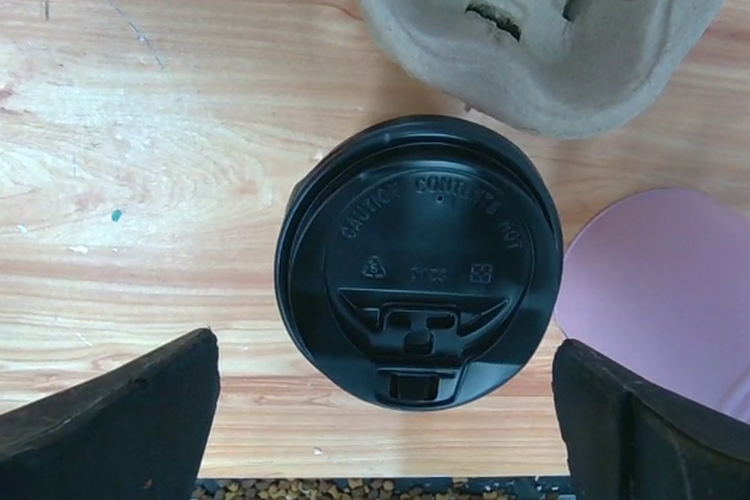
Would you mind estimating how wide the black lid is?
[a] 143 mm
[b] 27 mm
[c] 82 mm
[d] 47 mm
[c] 82 mm

